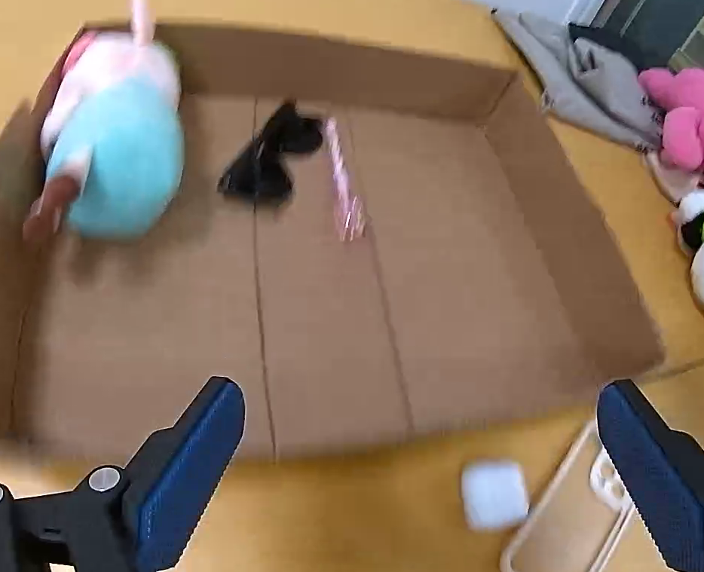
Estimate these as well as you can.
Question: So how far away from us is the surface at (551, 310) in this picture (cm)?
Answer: 37.4 cm

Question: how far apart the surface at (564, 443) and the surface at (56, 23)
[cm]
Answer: 73.2 cm

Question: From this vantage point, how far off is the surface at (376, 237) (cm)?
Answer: 37.1 cm

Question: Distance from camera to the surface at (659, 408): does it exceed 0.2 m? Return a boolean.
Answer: true

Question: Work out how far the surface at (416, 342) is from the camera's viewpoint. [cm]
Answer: 32.7 cm

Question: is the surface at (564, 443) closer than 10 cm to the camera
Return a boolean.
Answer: false

